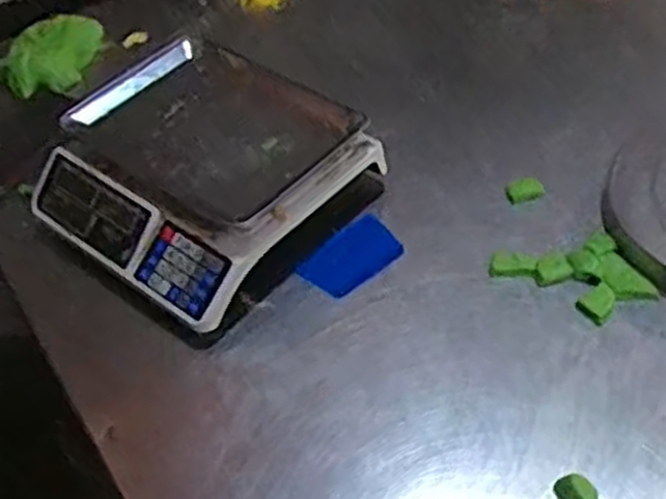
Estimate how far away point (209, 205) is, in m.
0.961
